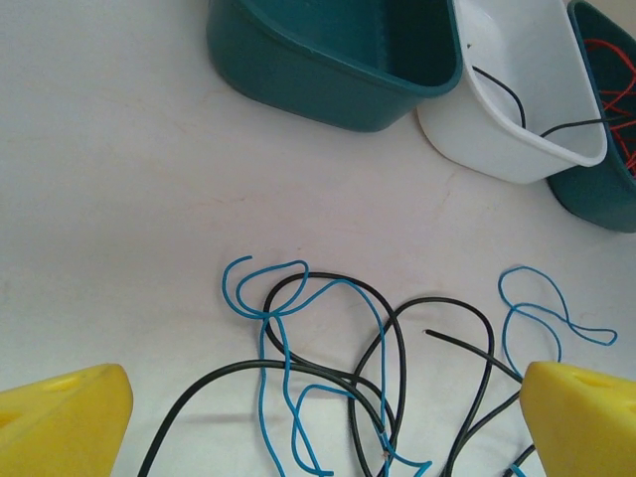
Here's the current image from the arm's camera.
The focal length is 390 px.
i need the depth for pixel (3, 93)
0.181 metres

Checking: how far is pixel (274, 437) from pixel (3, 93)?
0.205 metres

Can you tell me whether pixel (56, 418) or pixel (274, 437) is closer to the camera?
pixel (56, 418)

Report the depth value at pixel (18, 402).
0.073 metres

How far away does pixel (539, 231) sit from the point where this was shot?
0.346 metres

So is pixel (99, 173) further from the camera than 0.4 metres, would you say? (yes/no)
no

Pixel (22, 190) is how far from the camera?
0.171 metres

